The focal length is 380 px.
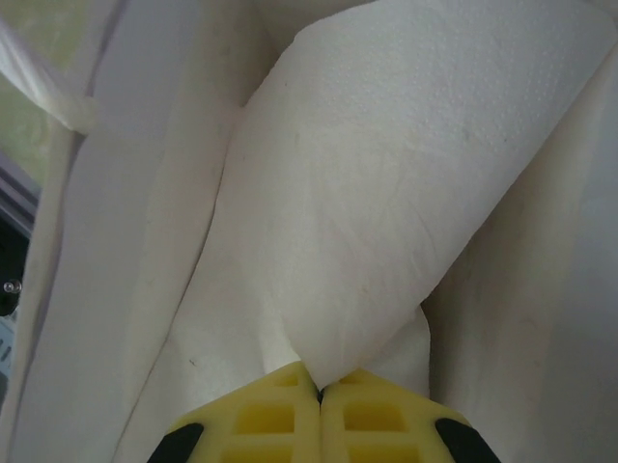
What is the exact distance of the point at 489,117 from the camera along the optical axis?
0.082 metres

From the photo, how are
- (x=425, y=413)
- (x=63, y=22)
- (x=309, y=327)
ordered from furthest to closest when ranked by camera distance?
(x=63, y=22), (x=309, y=327), (x=425, y=413)

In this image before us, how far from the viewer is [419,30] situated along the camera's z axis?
0.084 meters

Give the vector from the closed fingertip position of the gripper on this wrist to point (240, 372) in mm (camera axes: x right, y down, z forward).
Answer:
(-24, 7, 24)

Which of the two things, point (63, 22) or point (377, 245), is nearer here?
point (377, 245)

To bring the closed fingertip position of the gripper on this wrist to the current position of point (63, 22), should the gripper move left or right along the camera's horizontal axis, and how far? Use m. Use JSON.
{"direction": "left", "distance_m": 0.229}

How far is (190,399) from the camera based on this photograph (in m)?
0.127

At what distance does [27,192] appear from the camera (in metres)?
0.353

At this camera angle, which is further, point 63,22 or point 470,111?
point 63,22

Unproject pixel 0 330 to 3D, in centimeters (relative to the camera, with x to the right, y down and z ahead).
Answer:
(-30.2, 9.5, 36.1)

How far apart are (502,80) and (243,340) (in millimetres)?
98

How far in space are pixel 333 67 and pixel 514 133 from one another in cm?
4.4

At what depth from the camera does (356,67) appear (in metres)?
0.088

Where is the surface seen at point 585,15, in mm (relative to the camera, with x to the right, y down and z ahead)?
(58, -46, 78)

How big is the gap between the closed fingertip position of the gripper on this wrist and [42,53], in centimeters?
40.7

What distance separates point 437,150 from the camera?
8.3 cm

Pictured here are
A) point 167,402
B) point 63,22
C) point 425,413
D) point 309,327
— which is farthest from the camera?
point 63,22

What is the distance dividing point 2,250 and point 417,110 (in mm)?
412

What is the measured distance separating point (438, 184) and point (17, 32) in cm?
43.6

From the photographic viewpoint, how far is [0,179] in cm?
35.6

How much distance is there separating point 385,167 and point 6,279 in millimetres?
400

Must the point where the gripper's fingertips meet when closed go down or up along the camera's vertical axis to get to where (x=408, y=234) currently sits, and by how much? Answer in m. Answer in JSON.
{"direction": "up", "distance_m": 0.036}

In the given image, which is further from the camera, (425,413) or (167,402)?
(167,402)

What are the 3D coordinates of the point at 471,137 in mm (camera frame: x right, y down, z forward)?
(35, -21, 82)

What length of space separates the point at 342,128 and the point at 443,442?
0.067 metres

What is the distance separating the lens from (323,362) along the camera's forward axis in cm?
8.2

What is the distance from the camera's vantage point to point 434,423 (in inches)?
2.41
